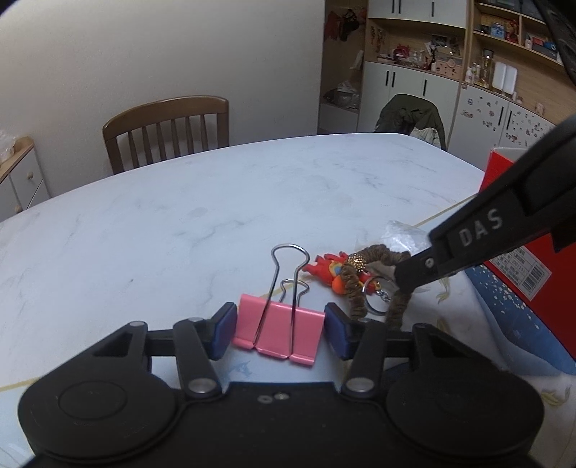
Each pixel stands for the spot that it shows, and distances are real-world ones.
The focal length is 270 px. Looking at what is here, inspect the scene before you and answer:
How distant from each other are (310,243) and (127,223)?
190mm

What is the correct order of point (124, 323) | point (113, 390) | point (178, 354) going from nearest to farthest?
1. point (113, 390)
2. point (178, 354)
3. point (124, 323)

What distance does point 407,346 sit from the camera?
0.297 feet

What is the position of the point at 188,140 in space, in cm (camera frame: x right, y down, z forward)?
(-34.2, -38.2, 87.9)

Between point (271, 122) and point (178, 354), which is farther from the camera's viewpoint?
point (271, 122)

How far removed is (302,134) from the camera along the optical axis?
4.123 feet

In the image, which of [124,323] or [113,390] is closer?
[113,390]

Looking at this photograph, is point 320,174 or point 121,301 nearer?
point 121,301

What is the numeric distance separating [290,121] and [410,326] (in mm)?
1203

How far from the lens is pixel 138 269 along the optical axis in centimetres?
20.1

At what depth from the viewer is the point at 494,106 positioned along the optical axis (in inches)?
48.51

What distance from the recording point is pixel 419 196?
12.61 inches

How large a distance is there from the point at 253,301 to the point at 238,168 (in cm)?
24.8

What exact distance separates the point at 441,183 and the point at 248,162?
298mm

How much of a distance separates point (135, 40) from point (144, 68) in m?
0.13

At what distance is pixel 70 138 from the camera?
0.68 metres

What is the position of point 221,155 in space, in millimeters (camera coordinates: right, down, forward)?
(-96, -140, 391)

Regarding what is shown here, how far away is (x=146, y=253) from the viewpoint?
217 millimetres

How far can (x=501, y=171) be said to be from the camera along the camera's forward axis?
0.18 meters

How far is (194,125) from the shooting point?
34.27 inches

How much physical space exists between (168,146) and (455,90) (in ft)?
6.43

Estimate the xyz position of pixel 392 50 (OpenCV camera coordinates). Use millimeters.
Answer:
(1054, -1885, 1921)

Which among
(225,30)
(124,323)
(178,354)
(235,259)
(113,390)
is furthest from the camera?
(225,30)
